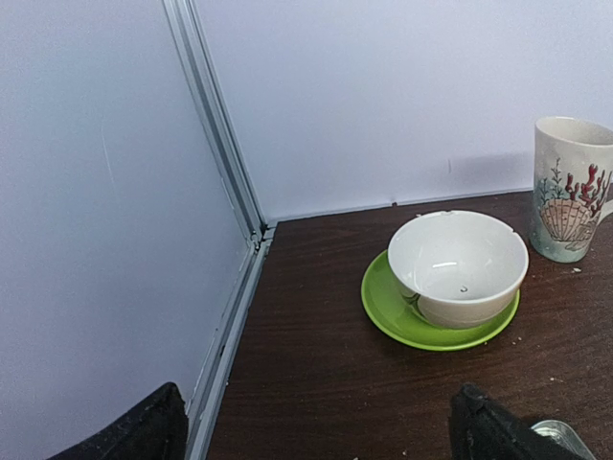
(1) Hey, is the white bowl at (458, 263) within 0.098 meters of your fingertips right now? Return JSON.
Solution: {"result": false}
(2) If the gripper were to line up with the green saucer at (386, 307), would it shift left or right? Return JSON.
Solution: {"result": "right"}
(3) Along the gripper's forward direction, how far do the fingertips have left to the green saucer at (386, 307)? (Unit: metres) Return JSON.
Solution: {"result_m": 0.175}
